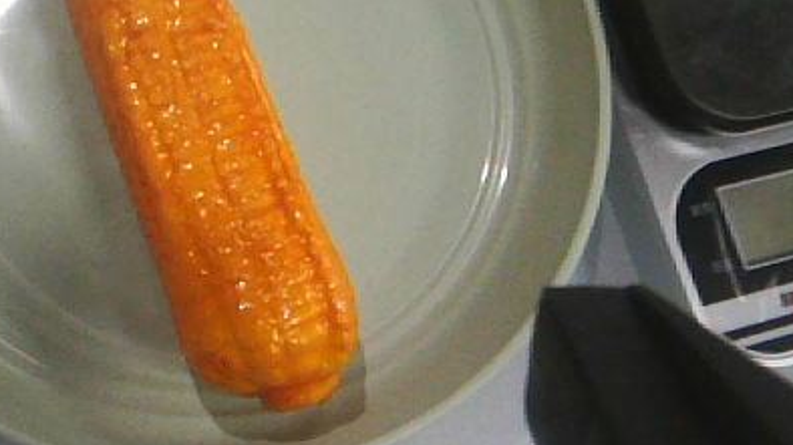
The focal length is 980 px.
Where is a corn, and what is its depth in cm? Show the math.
Location: (242, 248)
Opposite edges: (120, 160), (274, 108)
Span in the image = sqrt((274 - 120)^2 + (160 - 108)^2) = 163 px
Physical span: about 3.7 cm
Depth = focal length * physical span / span in the image = 980 * 3.7 / 163 = 22.2 cm
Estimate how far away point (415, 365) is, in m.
0.233
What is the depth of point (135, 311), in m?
0.238
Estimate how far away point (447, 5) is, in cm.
27.4
